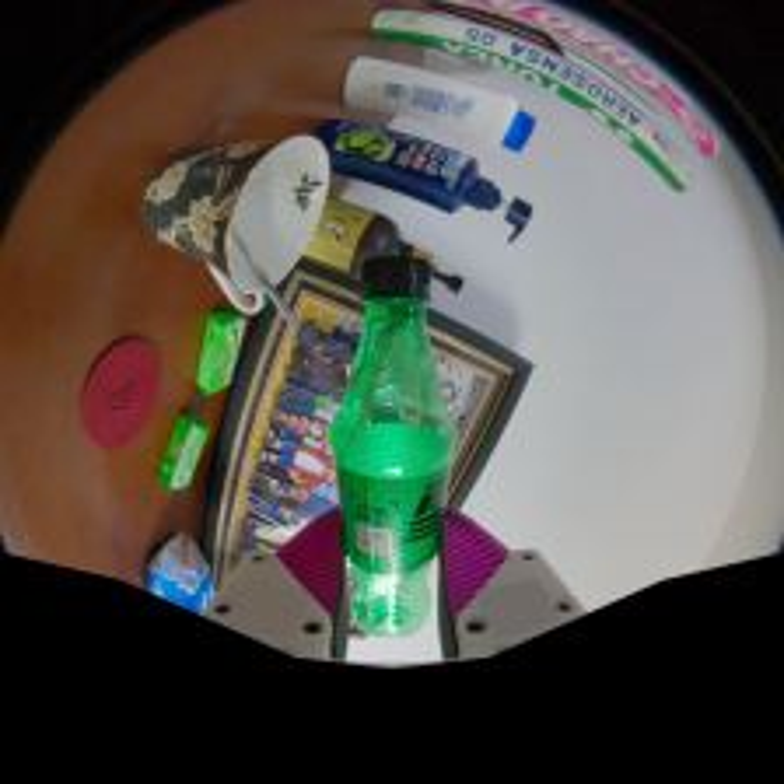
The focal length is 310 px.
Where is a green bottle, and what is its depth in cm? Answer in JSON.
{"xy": [393, 432], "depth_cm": 10.3}
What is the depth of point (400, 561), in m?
0.12
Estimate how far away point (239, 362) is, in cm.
34.3
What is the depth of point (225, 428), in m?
0.35
